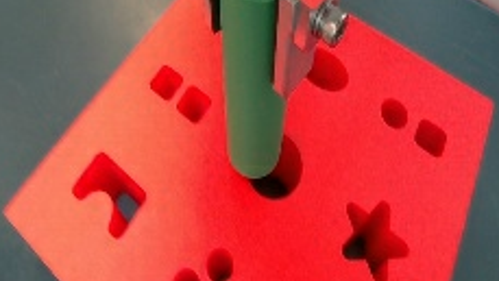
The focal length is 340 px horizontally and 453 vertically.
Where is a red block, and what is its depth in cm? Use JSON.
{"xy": [341, 260], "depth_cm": 18.8}
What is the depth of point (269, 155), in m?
0.184
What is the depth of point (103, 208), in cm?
20.1
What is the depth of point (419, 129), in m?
0.231
